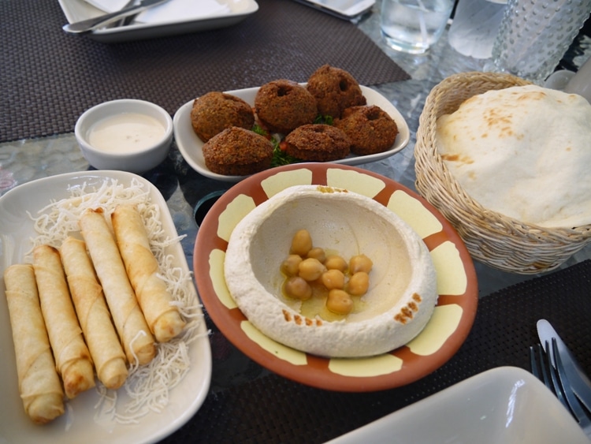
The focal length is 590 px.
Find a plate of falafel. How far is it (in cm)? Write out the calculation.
Position in the image: (289, 126)
Endpoints: (176, 136), (400, 117)
Apparent size = sqrt((400 - 176)^2 + (136 - 117)^2) = 225 px
Real size ≈ 19.0 cm
Distance = focal length * real size / apparent size = 590 * 19.0 / 225 = 49.8 cm
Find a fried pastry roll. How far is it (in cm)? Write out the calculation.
Position in the image: (32, 346)
Endpoints: (16, 264), (46, 422)
Apparent size = sqrt((46 - 16)^2 + (422 - 264)^2) = 161 px
Real size ≈ 9.0 cm
Distance = focal length * real size / apparent size = 590 * 9.0 / 161 = 33.0 cm
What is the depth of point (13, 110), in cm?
51.1
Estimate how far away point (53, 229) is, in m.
0.396
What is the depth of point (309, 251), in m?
0.397
